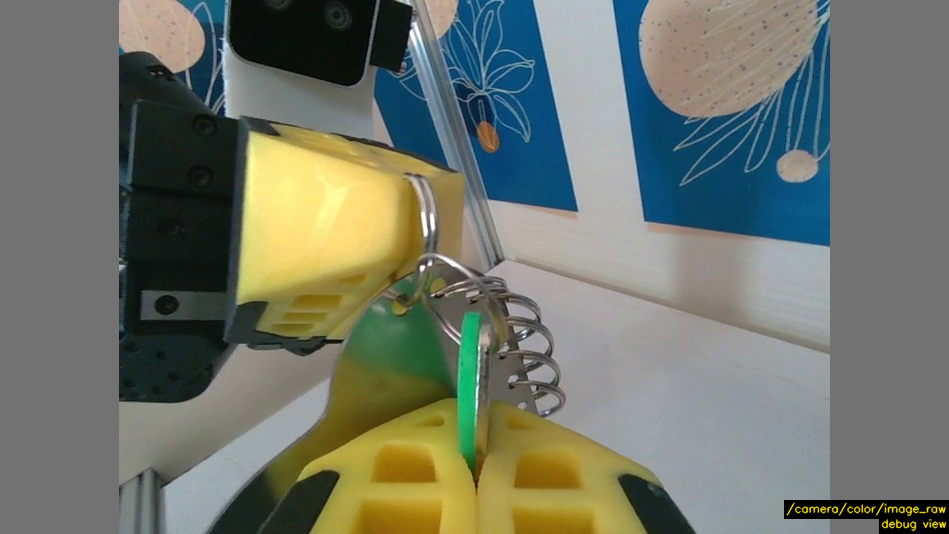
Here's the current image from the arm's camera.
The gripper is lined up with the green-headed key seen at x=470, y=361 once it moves 0.1 inches left and 1.1 inches up.
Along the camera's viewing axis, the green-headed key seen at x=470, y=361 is 2.7 inches out.
